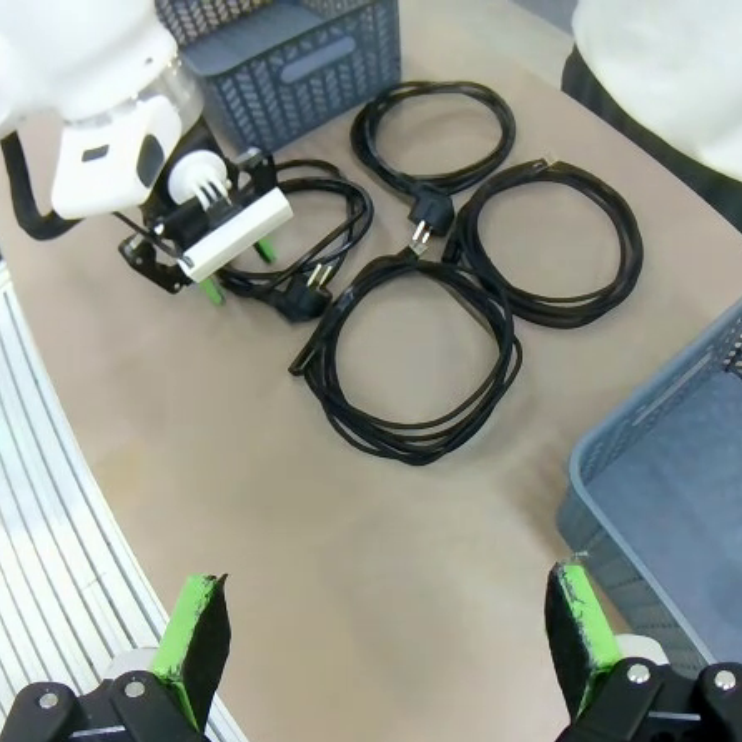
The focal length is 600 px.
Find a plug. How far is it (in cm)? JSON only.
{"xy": [433, 215], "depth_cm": 48.5}
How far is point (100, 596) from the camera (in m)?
0.58
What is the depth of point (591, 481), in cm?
41.9
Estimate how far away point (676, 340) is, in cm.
45.3
